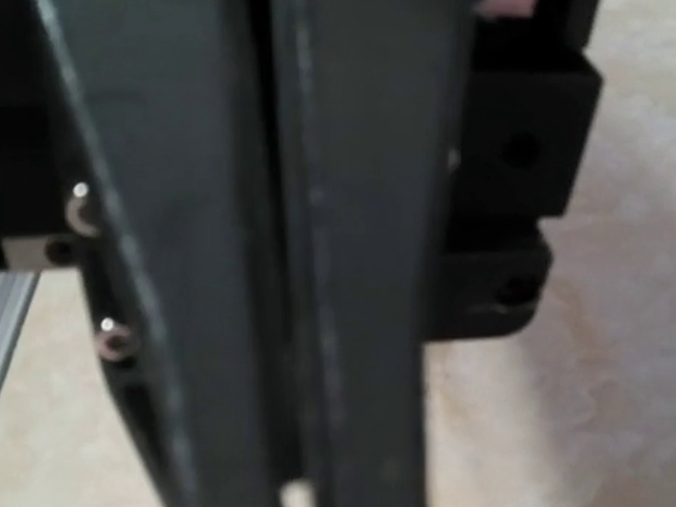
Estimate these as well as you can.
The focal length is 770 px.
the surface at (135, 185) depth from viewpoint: 6 centimeters
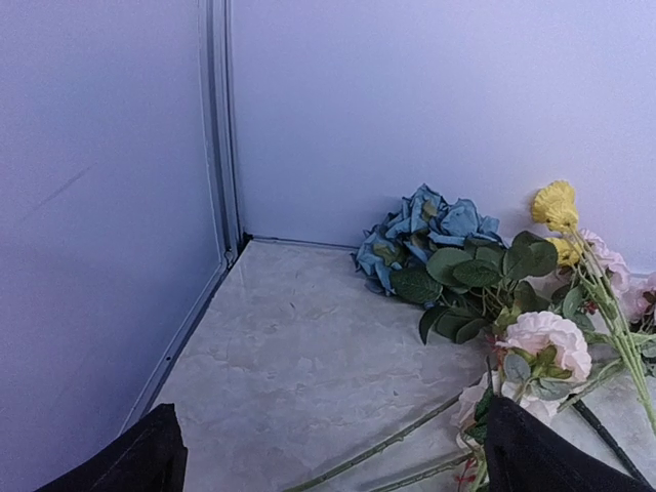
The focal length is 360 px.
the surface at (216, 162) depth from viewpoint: 44 centimeters
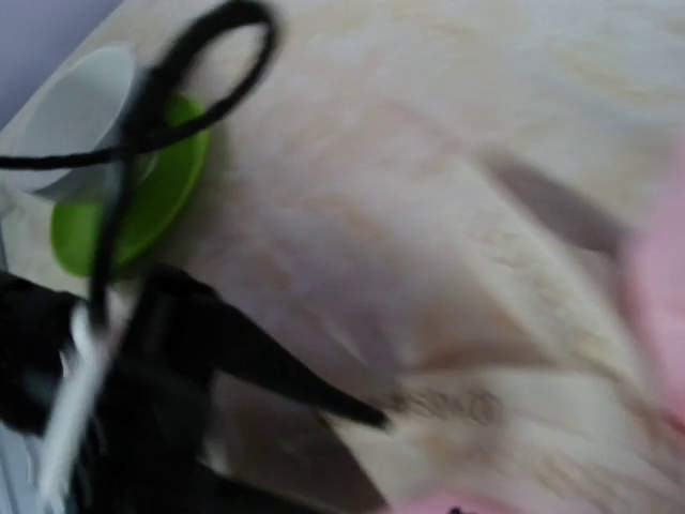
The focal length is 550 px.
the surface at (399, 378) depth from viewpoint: 23 centimeters
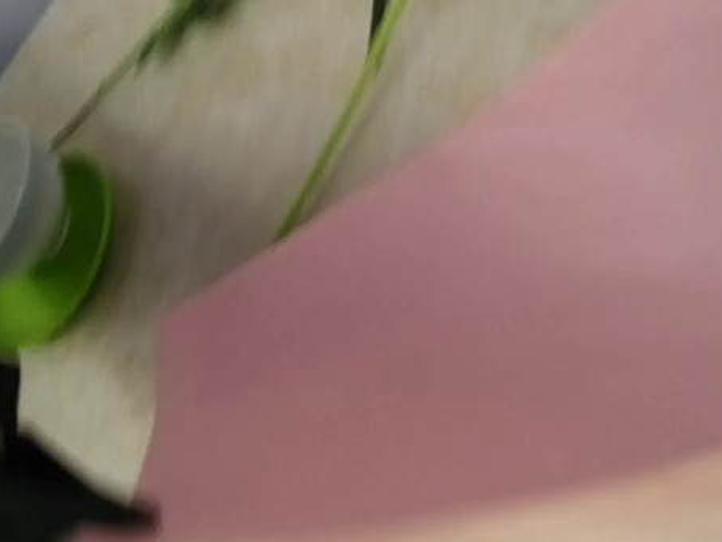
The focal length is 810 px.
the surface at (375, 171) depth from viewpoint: 43 centimeters
